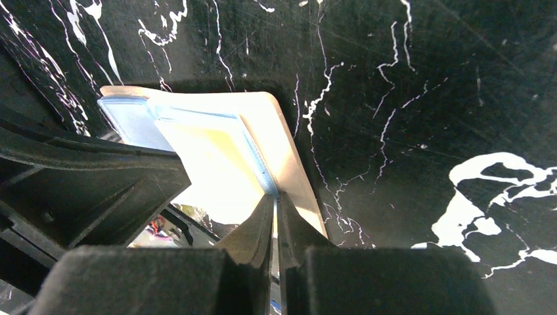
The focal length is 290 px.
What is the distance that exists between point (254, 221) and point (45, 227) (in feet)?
0.313

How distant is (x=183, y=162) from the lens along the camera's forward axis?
168mm

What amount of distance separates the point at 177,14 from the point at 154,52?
3.3 centimetres

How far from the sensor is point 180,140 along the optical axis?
0.153 m

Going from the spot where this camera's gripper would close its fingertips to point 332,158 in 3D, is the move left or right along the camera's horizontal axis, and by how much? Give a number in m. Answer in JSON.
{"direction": "right", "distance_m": 0.023}

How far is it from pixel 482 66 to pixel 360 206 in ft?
0.239

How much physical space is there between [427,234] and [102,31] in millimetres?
188

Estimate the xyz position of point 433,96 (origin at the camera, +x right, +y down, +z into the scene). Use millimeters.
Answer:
(42, -17, 76)

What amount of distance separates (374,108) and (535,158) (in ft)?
0.140

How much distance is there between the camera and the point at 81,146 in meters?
0.141

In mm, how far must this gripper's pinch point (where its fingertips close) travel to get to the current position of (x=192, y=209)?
149

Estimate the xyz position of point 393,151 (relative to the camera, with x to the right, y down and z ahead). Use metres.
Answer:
(0.038, -0.003, 0.096)

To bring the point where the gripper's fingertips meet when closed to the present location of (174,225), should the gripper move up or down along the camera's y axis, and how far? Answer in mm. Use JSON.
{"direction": "down", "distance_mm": 61}

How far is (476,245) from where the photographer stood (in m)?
0.101

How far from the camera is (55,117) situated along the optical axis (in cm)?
34.5

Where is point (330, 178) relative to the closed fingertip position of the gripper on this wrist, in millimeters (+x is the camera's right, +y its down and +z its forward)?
(24, -11, -26)

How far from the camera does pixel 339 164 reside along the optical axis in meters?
0.114

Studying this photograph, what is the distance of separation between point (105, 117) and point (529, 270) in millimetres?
287

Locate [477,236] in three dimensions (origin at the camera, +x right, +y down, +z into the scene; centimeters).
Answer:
(6.9, 2.7, 9.8)

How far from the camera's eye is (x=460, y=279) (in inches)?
1.23

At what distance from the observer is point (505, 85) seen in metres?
0.065

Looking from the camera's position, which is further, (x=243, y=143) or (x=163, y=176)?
(x=163, y=176)

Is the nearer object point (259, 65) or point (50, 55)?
point (259, 65)

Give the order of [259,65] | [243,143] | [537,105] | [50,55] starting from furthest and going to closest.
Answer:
[50,55] > [243,143] > [259,65] > [537,105]

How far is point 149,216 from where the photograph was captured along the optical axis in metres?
0.164

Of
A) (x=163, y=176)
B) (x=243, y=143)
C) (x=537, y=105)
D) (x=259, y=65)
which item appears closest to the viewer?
(x=537, y=105)

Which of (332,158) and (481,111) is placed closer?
(481,111)
